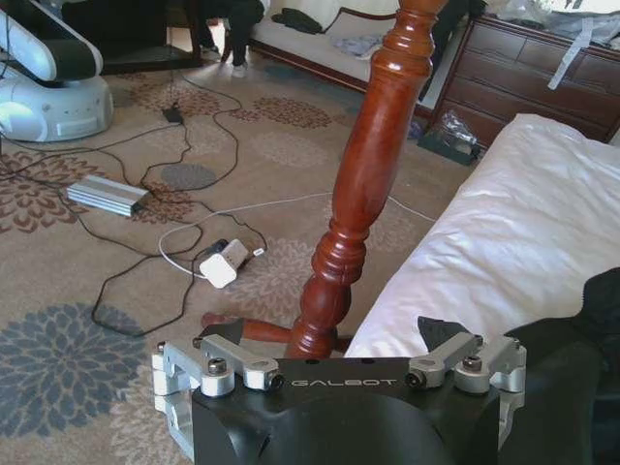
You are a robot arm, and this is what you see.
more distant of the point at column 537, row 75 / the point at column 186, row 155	the point at column 537, row 75
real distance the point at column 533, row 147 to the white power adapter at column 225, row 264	3 feet
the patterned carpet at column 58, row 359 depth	3 feet
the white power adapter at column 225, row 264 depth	4 feet
